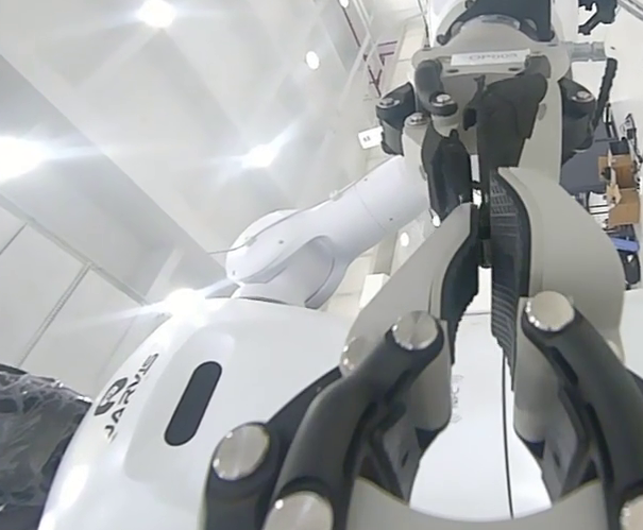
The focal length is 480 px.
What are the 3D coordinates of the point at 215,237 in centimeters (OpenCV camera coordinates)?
(-98.3, -33.0, 553.5)

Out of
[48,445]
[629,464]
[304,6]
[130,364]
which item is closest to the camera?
[629,464]

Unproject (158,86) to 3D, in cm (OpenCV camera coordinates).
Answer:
(-140.7, -169.8, 495.9)

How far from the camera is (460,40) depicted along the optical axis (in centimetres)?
20.8

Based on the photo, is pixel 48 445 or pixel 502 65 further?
pixel 48 445

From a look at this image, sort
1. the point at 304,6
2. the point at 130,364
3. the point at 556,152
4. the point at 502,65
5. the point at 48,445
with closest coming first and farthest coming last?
the point at 556,152
the point at 502,65
the point at 130,364
the point at 48,445
the point at 304,6

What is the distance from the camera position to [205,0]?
16.948ft

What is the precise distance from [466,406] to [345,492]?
338 mm

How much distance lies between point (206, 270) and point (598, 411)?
5.574 meters

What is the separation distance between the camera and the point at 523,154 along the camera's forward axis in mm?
149

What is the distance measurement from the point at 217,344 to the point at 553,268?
44.0 centimetres

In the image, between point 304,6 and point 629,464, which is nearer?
point 629,464

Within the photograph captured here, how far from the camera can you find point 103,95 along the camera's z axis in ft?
15.230

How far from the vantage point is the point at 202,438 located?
463mm

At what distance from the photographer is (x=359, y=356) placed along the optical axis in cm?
9.5

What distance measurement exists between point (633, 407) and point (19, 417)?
67.8 centimetres

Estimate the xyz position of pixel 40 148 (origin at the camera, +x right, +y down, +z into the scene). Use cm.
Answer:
(-202.1, -96.8, 452.2)

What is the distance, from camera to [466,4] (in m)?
0.232

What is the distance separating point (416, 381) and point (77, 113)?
4.957 meters

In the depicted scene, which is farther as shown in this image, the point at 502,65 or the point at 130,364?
the point at 130,364

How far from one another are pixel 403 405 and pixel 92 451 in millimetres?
451

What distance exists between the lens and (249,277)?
0.646m

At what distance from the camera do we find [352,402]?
0.082 m
